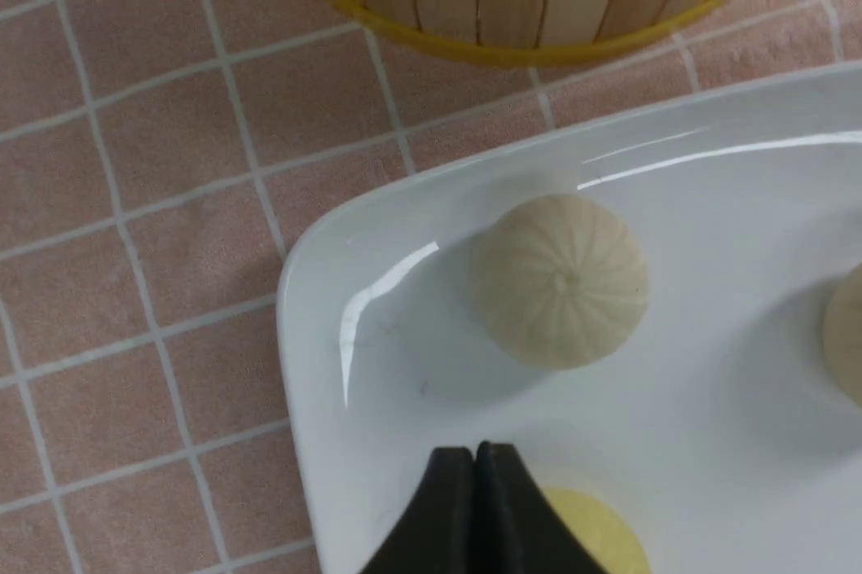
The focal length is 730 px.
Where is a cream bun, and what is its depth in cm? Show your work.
Position in the image: (561, 280)
Opposite edges: (519, 204), (598, 361)
Size in pixels = √((598 − 519)² + (361 − 204)²) = 176 px
Real size ≈ 4.9 cm
Distance from the camera = focal length × real size / size in pixels = 730 × 4.9 / 176 = 20.3 cm
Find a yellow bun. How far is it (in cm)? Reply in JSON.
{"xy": [602, 538], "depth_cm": 20.1}
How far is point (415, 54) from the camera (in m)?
0.24
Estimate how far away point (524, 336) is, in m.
0.20
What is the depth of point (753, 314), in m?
0.24
